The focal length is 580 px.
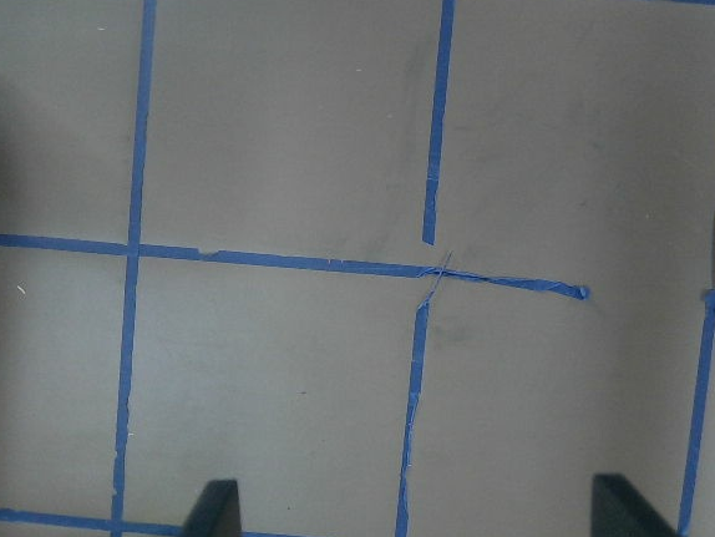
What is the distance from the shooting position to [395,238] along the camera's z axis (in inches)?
18.76

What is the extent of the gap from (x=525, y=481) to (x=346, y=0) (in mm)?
423

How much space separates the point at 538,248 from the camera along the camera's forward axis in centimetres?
47.2

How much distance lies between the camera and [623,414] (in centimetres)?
47.6

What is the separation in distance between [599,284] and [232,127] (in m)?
0.33

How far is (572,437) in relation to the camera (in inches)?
18.82

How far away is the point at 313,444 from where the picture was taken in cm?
48.6

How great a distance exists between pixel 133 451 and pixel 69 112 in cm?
28.8

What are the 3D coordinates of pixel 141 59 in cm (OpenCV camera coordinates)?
(-17.6, -17.0, 47.7)

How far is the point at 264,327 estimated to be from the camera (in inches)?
19.04

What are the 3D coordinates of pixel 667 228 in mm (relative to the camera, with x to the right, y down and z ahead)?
(253, -33, 468)

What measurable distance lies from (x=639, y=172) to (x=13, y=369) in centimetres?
54.7

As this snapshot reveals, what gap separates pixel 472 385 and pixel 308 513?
17.8cm

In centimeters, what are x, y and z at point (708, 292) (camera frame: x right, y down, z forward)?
(28.8, 1.9, 46.9)

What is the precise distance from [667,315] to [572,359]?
0.09 m

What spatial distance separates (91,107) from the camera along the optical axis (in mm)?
481

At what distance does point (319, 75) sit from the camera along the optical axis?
47.3cm

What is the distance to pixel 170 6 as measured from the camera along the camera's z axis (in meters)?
0.47
